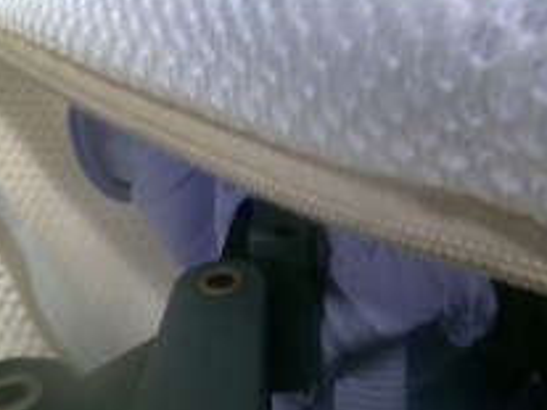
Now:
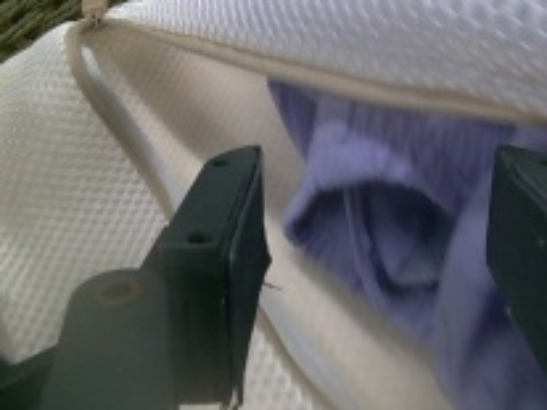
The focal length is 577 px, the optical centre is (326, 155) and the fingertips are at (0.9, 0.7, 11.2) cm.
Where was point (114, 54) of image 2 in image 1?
out of view
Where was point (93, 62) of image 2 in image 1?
out of view
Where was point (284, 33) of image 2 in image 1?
[145, 44]
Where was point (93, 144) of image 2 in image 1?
out of view
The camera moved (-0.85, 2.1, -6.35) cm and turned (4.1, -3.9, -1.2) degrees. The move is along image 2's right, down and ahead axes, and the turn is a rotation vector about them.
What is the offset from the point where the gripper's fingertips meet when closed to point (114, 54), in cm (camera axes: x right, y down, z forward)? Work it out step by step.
In image 1: out of view, so can't triangulate
Depth by eye ≈ 23.3 cm
Right of the camera = (x − centre x) × depth ÷ focal length = (114 − 326) × 23.3 ÷ 577 = -8.6 cm
Down from the camera = (y − centre y) × depth ÷ focal length = (54 − 155) × 23.3 ÷ 577 = -4.1 cm
From the fingertips = (right, down, depth) − fingertips = (-8.6, -4.1, 23.3) − (0.9, 0.7, 11.2) = (-9.5, -4.8, 12.1) cm
Between the fingers? no
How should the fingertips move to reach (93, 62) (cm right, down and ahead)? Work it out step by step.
In image 1: out of view, so can't triangulate
Depth by eye ≈ 22.5 cm
Right of the camera = (x − centre x) × depth ÷ focal length = (93 − 326) × 22.5 ÷ 577 = -9.1 cm
Down from the camera = (y − centre y) × depth ÷ focal length = (62 − 155) × 22.5 ÷ 577 = -3.6 cm
From the fingertips = (right, down, depth) − fingertips = (-9.1, -3.6, 22.5) − (0.9, 0.7, 11.2) = (-10.0, -4.3, 11.3) cm
Between the fingers? no
